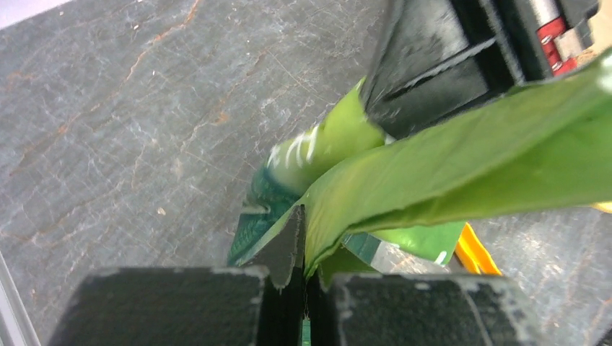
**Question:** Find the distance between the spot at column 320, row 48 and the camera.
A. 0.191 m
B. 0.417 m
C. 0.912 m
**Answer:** B.

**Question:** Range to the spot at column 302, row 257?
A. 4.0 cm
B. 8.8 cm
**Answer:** B.

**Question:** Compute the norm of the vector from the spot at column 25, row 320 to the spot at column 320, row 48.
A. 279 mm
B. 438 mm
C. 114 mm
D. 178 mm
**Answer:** B.

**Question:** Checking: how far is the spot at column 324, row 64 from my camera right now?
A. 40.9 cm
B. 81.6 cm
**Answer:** A.

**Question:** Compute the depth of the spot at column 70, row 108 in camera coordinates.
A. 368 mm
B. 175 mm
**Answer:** A.

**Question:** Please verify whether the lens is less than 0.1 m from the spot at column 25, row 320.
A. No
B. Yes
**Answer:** A.

